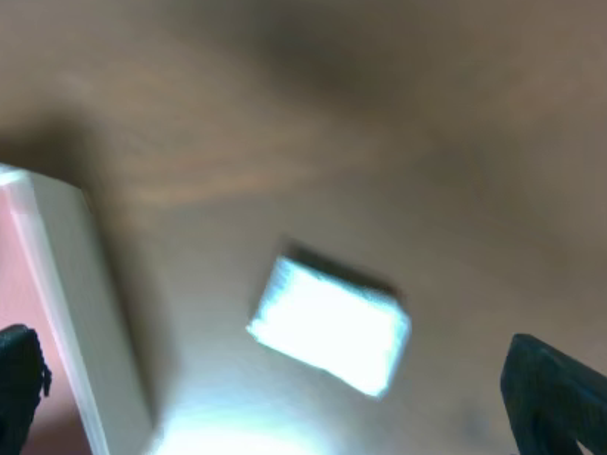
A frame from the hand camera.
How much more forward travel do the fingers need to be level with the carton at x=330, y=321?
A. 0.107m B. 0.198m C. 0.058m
B. 0.198m
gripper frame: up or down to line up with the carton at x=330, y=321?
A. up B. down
B. down
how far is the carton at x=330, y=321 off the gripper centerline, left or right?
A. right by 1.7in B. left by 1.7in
A. right by 1.7in
